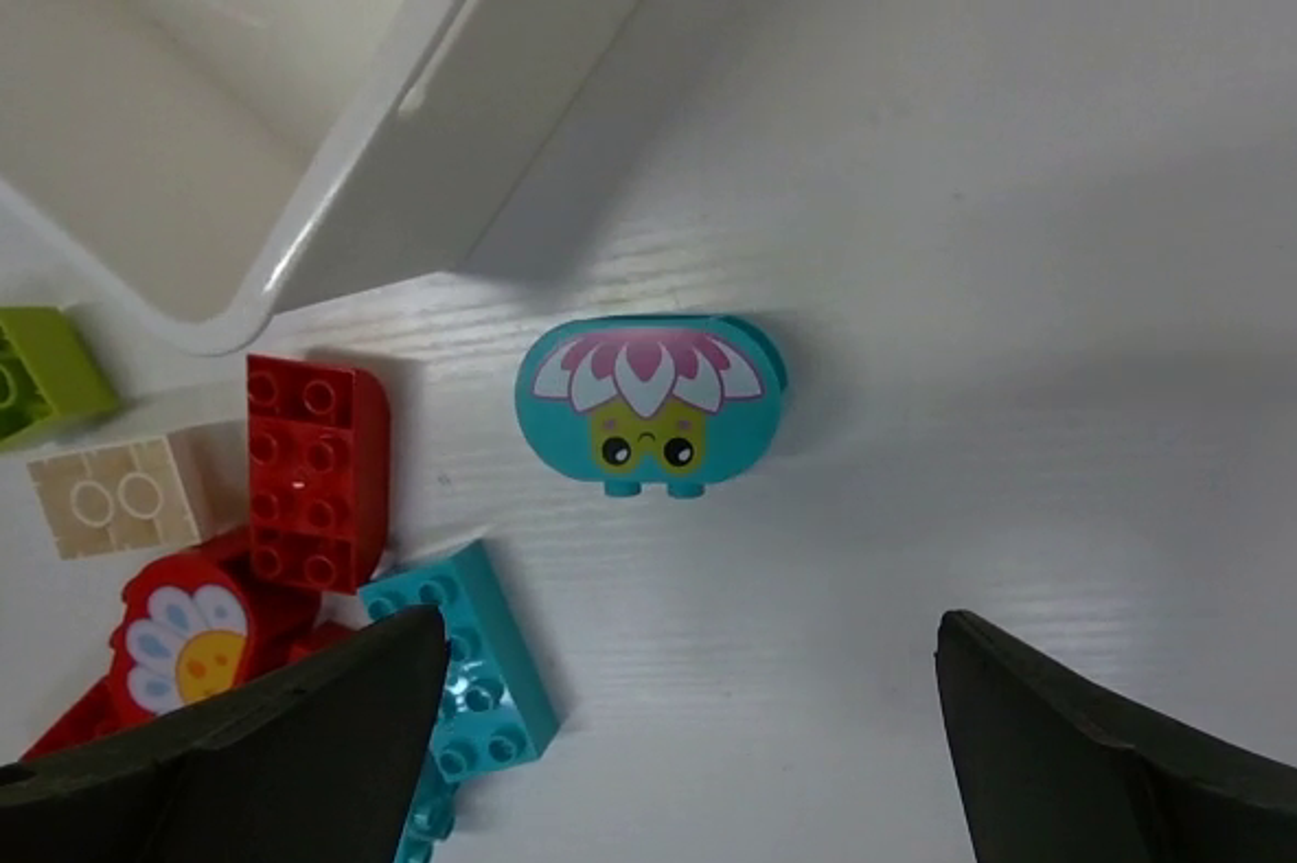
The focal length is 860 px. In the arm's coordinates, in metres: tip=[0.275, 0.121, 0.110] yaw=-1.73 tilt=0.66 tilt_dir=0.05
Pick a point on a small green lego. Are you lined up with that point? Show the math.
Small green lego: pixel (55, 384)
Where the gripper would land if lowered vertically: (757, 515)
Offset right in the image ≈ -0.193 m
Offset up in the image ≈ 0.037 m
Image right, in the arm's axes = (cos(yaw), sin(yaw)) = (cos(-1.73), sin(-1.73)) = (-0.159, -0.987)
Image up, in the arm's axes = (-sin(yaw), cos(yaw)) = (0.987, -0.159)
Move = offset right × image right + offset up × image up = -0.193 × (-0.159, -0.987) + 0.037 × (0.987, -0.159) = (0.067, 0.185) m
Goal = tip + move = (0.275, 0.121) + (0.067, 0.185) = (0.342, 0.306) m
Length of the move = √(0.067² + 0.185²) = 0.197 m
Lined up (within 0.02 m)? 0.197 ≥ 0.02, so no
